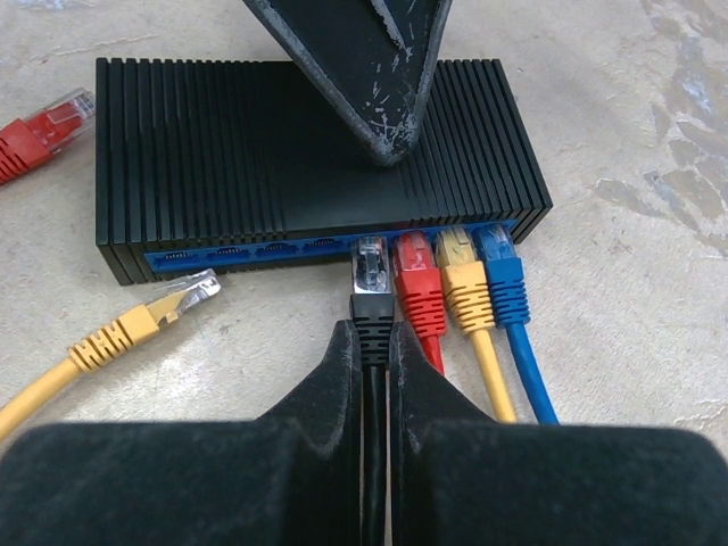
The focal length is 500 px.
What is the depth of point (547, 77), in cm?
22.9
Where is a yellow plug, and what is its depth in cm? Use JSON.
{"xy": [462, 270], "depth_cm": 15.9}
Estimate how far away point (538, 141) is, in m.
0.21
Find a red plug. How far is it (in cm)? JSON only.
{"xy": [418, 273], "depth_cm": 15.5}
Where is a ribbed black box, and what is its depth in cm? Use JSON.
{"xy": [233, 165], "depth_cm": 14.6}
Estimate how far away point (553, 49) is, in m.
0.24
